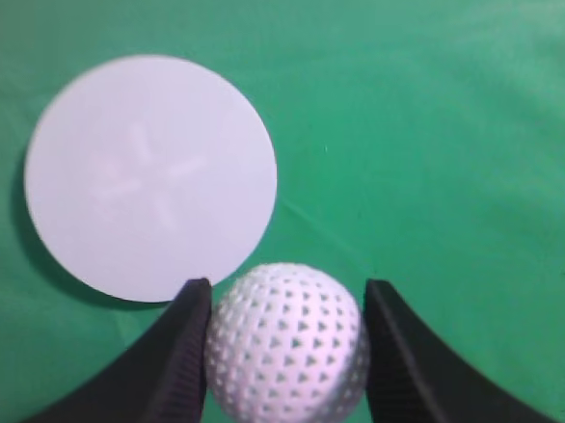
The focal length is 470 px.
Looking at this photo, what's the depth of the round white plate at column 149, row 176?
The estimated depth of the round white plate at column 149, row 176 from the camera is 25.3 cm.
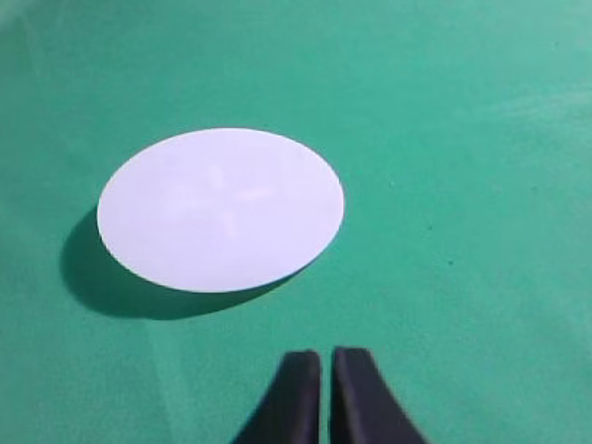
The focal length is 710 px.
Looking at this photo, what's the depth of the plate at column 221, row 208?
The estimated depth of the plate at column 221, row 208 from the camera is 34.9 cm.
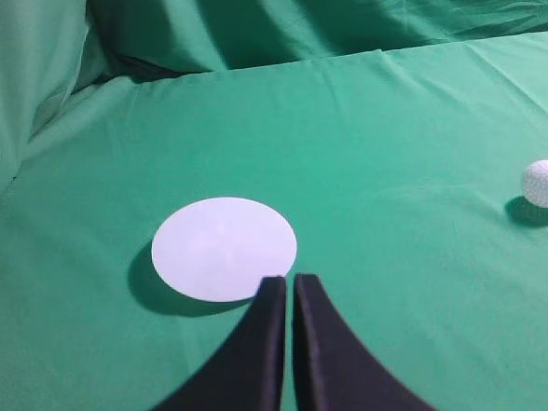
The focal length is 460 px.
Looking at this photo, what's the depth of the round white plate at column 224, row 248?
The estimated depth of the round white plate at column 224, row 248 from the camera is 38.2 cm.
